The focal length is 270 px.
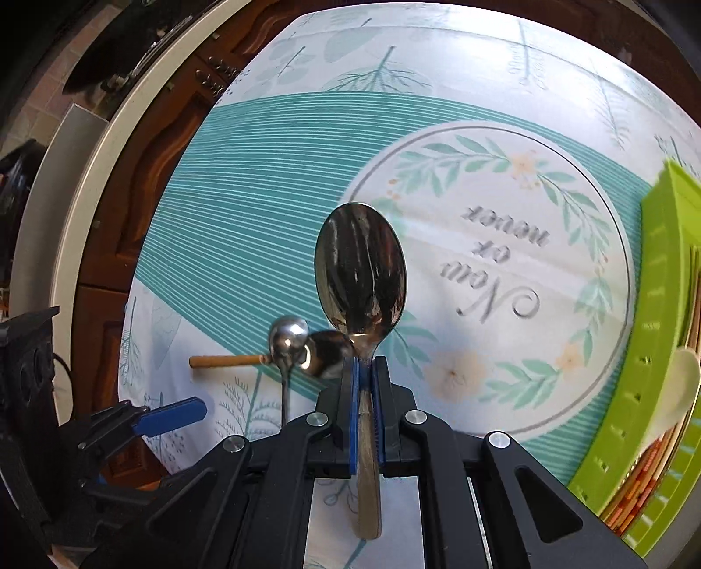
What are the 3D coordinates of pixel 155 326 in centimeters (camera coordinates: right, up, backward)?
(-20.7, -2.6, -21.1)

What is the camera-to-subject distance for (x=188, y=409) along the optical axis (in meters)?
0.148

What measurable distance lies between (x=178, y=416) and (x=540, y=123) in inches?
13.04

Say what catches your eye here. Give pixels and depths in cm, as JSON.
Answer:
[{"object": "tablespoon", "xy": [360, 272], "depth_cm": 11.0}]

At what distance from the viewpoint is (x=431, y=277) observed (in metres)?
0.144

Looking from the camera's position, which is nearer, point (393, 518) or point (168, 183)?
point (393, 518)

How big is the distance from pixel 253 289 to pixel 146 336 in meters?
0.163

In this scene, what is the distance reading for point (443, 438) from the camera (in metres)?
0.068

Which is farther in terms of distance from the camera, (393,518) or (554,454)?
(393,518)

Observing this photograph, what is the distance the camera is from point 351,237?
10.9 centimetres

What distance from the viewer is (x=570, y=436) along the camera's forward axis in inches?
4.28

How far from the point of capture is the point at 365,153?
0.165m

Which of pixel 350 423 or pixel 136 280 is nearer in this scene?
pixel 350 423

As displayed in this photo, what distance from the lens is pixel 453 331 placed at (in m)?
0.138

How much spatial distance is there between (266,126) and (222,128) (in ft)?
0.243

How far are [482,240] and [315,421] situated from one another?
12.5cm

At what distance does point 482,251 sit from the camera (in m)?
0.138

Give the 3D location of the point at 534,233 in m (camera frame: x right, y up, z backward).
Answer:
(0.100, 0.039, -0.129)
